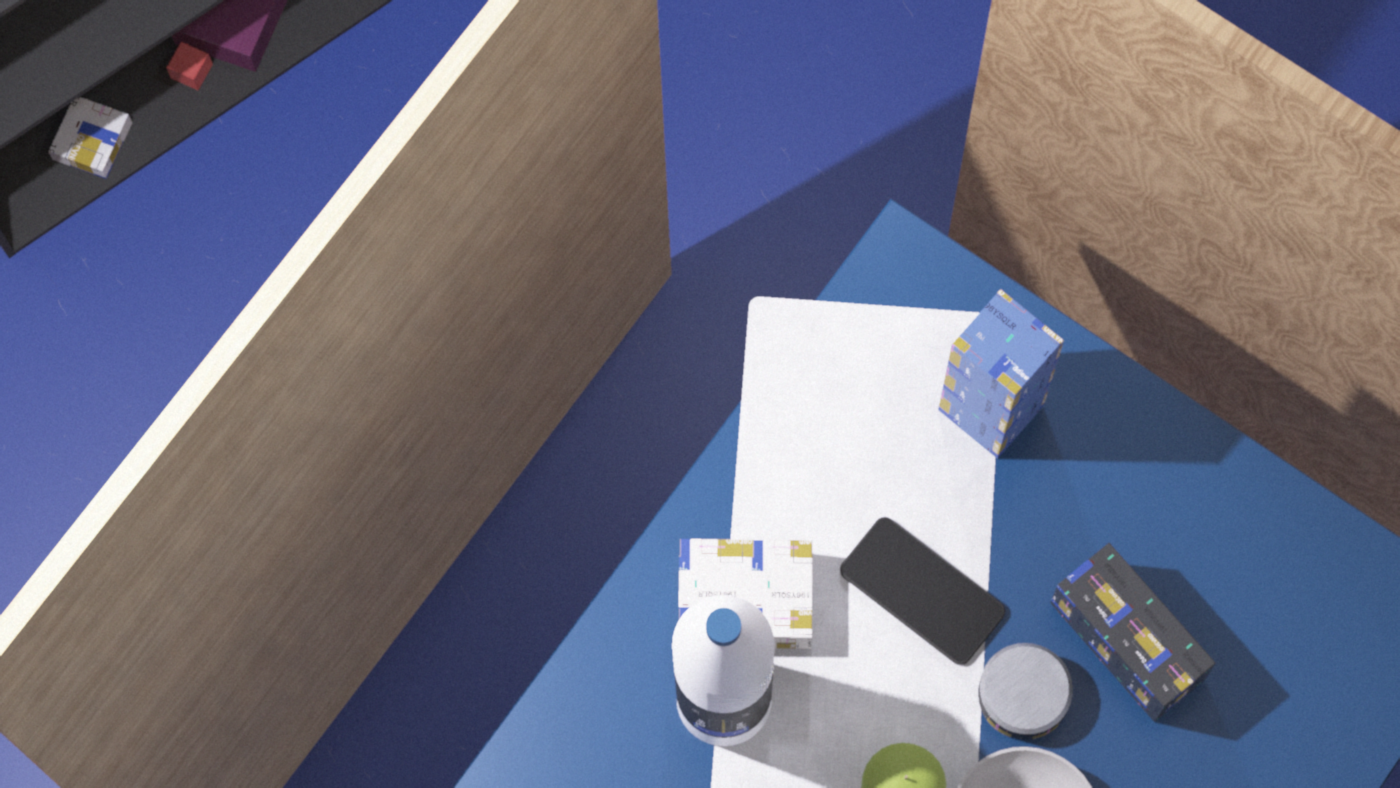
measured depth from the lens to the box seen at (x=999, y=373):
2.99 metres
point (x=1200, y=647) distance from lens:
3.05 metres
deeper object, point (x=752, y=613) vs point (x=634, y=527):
Point (x=634, y=527)
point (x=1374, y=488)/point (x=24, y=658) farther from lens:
Point (x=1374, y=488)
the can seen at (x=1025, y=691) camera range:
3.08 metres
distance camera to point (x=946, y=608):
3.13 metres
